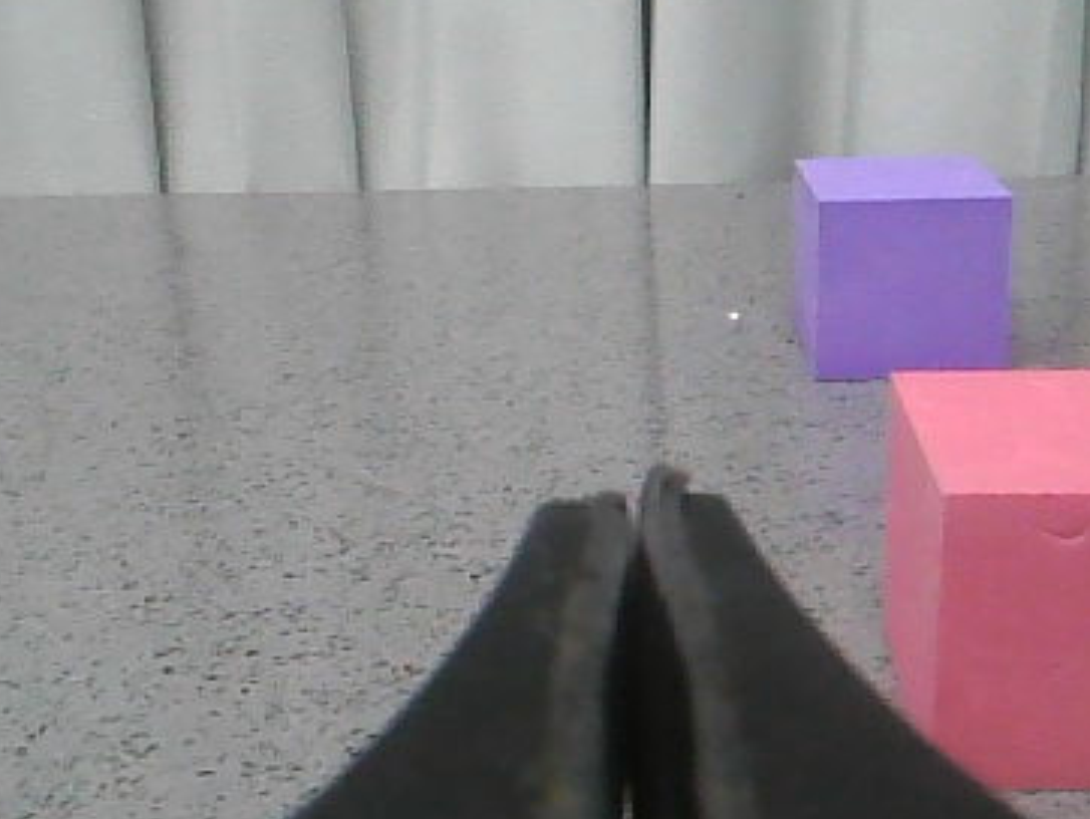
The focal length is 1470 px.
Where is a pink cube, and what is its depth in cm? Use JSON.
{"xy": [1085, 528], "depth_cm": 26.1}
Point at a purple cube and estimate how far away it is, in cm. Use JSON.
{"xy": [898, 236], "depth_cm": 46.0}
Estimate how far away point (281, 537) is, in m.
0.383
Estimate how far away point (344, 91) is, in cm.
72.2
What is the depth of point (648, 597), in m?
0.107
